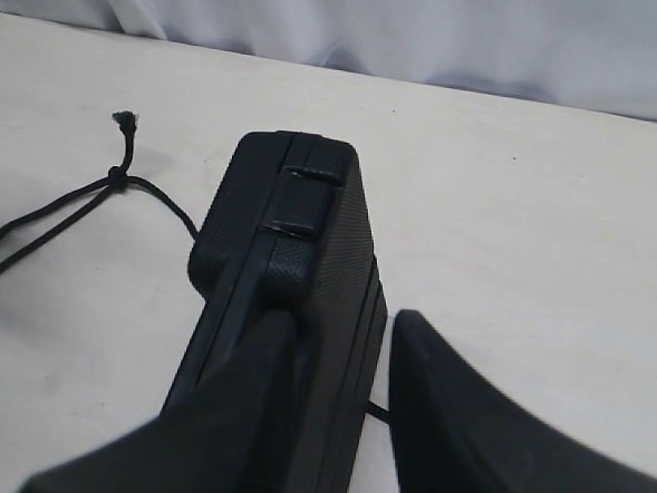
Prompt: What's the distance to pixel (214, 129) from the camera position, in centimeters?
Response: 56.1 cm

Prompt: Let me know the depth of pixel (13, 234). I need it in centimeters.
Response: 52.7 cm

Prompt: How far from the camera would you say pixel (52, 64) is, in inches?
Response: 25.7 in

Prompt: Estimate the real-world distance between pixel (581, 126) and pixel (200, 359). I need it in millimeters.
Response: 431 mm

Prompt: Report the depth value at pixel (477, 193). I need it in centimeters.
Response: 47.7 cm

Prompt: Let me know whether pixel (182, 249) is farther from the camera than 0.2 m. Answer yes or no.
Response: yes

